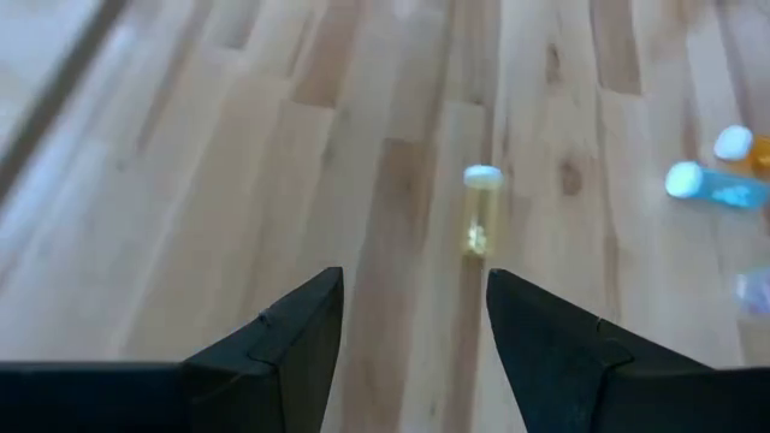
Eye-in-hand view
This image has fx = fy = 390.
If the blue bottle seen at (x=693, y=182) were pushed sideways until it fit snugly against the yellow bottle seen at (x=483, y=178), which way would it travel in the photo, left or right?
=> left
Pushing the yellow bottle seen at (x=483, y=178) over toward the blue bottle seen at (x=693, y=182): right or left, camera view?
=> right
